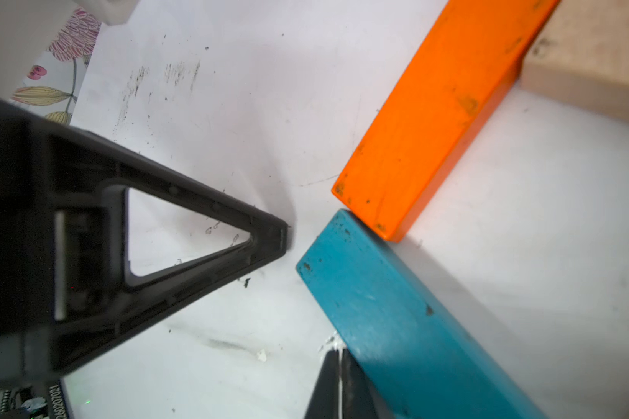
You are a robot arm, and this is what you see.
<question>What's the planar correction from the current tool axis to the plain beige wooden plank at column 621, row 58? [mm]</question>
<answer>It's 65 millimetres to the right and 93 millimetres up.</answer>
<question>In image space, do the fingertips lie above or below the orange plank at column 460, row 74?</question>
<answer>The fingertips appear below the orange plank at column 460, row 74 in the image.</answer>
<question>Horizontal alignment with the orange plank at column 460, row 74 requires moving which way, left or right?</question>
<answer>Right, no doubt.</answer>
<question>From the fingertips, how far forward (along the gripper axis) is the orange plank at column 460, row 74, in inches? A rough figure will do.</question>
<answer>Approx. 1 inch.</answer>
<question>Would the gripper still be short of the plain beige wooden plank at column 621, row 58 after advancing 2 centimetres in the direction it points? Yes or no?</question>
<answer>No.</answer>
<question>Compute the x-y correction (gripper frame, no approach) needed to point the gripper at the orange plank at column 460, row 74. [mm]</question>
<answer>In the end effector's frame, pointing the fingers straight at the orange plank at column 460, row 74 calls for a shift of 36 millimetres to the right and 90 millimetres up.</answer>
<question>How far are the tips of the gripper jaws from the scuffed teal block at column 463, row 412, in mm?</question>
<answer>The scuffed teal block at column 463, row 412 is 44 millimetres away.</answer>
